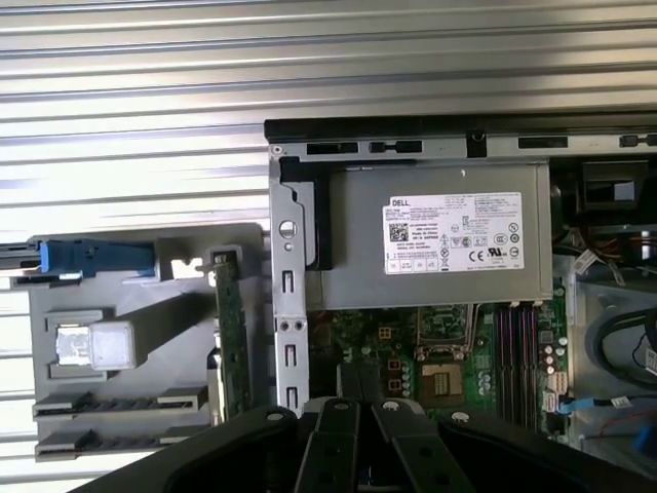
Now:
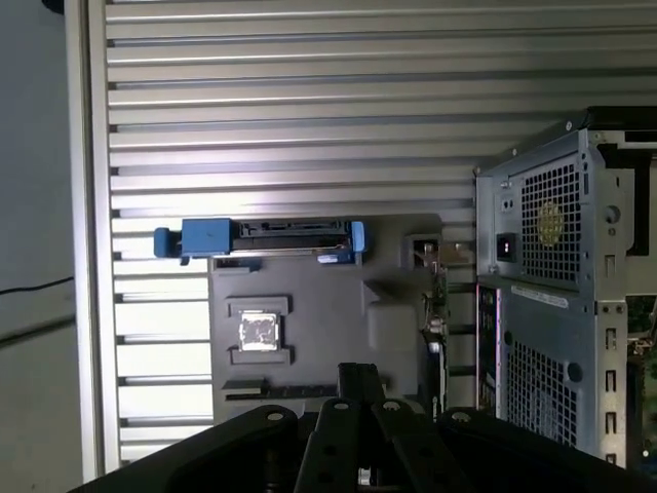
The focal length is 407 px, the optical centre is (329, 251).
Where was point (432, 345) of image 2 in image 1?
[215, 358]
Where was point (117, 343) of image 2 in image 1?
out of view
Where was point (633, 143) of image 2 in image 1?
[315, 155]
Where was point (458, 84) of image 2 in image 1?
[275, 92]
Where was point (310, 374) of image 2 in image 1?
[131, 386]
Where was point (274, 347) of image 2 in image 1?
[90, 361]
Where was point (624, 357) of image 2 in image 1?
[306, 373]
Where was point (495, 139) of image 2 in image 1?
hidden
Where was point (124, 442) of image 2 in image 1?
out of view
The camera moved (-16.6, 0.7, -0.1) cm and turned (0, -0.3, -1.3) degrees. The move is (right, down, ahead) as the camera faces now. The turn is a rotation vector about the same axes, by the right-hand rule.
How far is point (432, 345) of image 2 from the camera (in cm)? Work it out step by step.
Match in image 1: (215, 358)
Lens distortion: small
Without the rotation = (215, 358) rotated by (0, 0.3, 1.3) degrees = (215, 355)
Shift in x = 215 - 432 = -217 px
Pixels from centre = 215 - 329 = -114 px
Depth = (focal length * move right - pixels from centre * move ahead) / shift = (407 * (-16.6) - (-114) * (-0.1)) / (-217) = (-6756.2 - 11.4) / (-217) = -6767.6 / (-217) = 31.2 cm
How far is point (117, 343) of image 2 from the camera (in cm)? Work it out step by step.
Match in image 1: out of view, so can't triangulate
Depth ~ 38.2 cm
